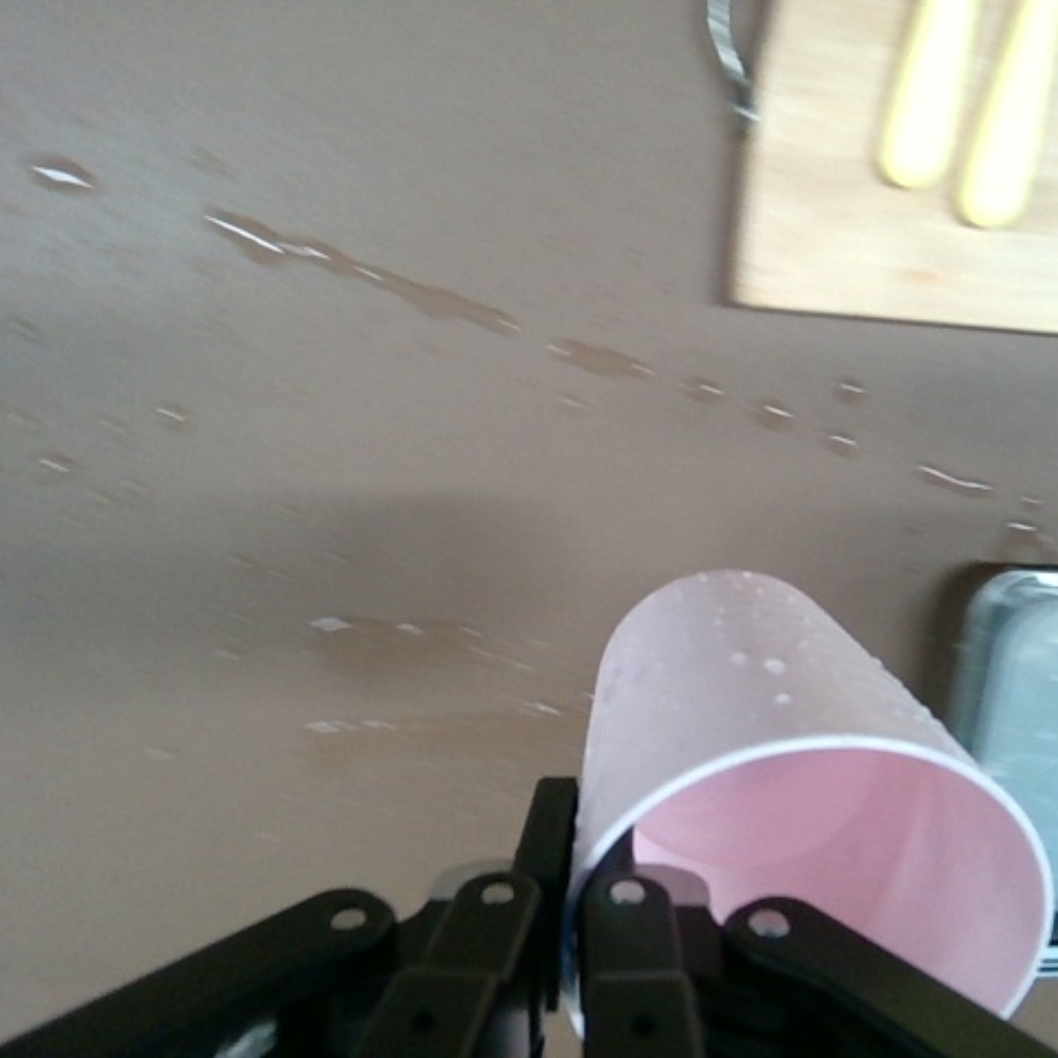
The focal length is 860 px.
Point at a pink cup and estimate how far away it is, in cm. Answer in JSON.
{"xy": [854, 799], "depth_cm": 19.1}
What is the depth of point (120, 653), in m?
0.340
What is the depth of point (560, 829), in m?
0.142
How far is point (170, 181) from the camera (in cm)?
29.4
